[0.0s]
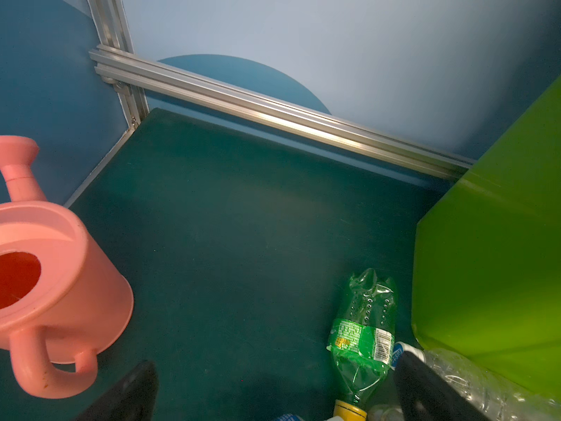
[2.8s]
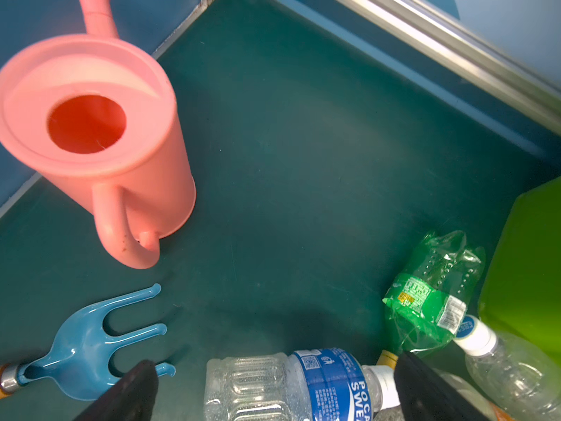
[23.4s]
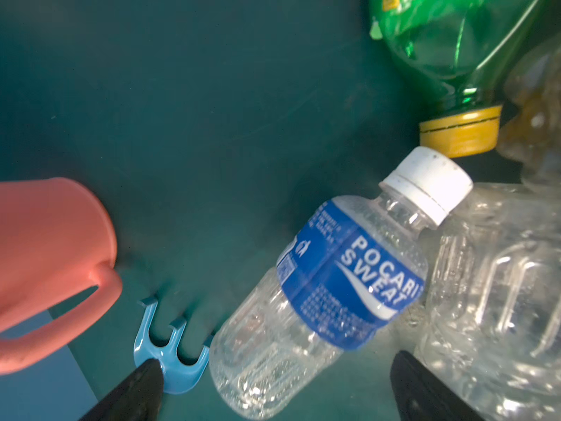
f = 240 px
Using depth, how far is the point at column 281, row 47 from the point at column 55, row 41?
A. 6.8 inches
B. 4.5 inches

A

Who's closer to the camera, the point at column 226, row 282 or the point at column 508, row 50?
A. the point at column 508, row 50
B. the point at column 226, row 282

A

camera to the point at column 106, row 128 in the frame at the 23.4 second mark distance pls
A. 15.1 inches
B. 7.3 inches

B

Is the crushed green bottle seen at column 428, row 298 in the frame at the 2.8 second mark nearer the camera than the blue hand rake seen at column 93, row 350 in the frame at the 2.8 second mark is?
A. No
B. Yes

A

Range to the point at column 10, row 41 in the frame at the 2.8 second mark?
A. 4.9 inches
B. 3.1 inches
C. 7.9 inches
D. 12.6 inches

C

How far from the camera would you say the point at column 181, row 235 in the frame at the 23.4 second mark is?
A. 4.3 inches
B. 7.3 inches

B

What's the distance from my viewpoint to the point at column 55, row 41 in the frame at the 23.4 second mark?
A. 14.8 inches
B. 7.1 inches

B

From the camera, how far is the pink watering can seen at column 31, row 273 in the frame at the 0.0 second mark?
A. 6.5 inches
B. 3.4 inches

A

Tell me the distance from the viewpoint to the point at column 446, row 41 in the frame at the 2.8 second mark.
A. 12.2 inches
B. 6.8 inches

A

